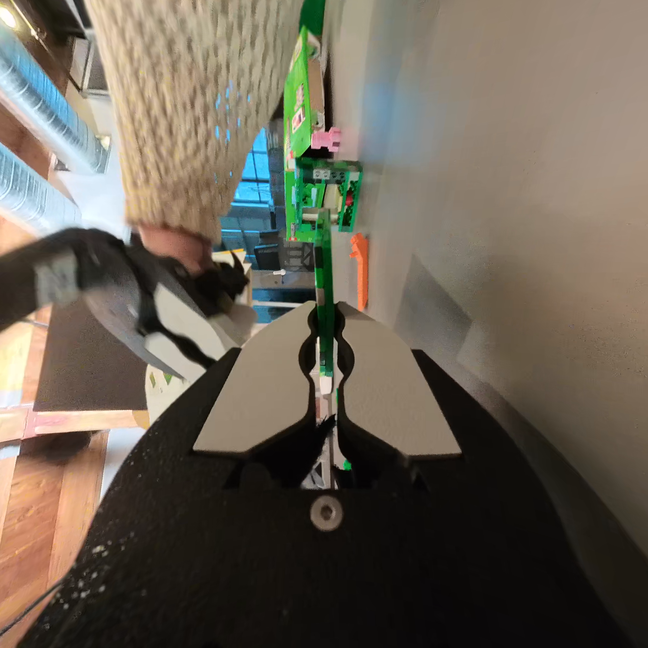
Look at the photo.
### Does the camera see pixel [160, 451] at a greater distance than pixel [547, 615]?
yes

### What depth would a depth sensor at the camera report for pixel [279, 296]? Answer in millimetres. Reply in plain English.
About 4348 millimeters from the camera.

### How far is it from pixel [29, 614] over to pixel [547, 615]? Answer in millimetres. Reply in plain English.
Roughly 5064 millimeters.

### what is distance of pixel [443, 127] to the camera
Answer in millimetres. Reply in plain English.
Around 128 millimeters.

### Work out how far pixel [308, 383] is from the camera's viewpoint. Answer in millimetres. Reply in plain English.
The camera is 81 millimeters from pixel [308, 383].

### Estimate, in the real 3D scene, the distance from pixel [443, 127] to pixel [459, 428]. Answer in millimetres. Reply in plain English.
approx 135 millimeters

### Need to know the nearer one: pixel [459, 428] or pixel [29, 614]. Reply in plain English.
Should be pixel [459, 428].

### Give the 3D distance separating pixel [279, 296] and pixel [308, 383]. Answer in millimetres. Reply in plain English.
My estimate is 4348 millimeters.

